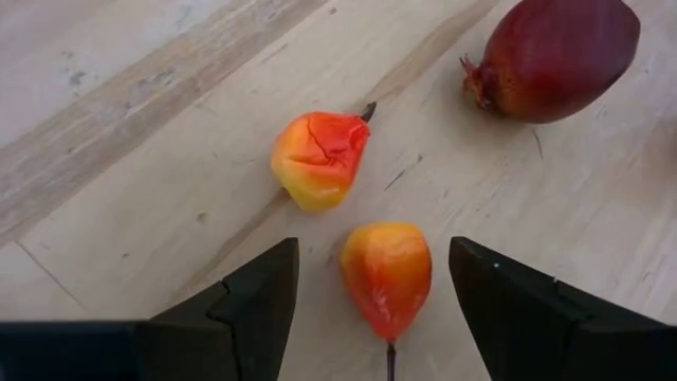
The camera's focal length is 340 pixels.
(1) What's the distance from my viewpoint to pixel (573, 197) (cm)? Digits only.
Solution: 14.2
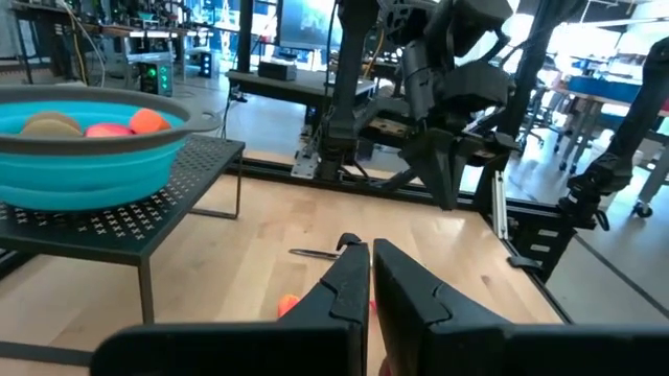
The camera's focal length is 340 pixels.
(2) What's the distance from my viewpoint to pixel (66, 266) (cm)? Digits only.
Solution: 41.7
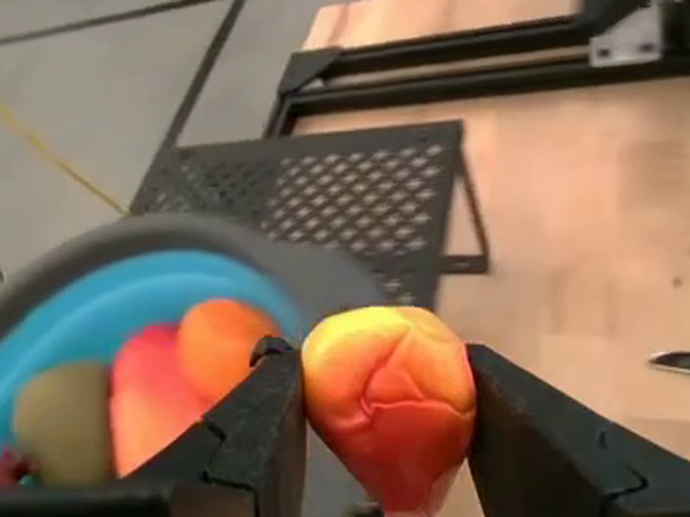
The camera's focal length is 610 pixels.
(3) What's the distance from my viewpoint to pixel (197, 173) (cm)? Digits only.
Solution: 40.7
